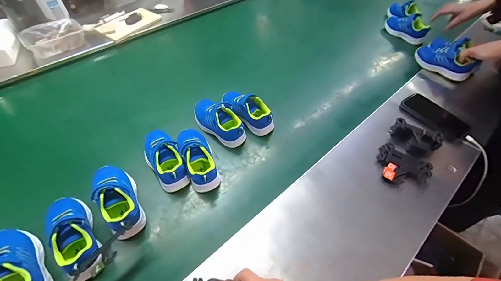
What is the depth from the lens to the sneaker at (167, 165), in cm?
54.4
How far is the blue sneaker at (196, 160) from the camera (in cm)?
54.4
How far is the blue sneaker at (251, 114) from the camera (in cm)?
64.0
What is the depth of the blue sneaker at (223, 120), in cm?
61.2
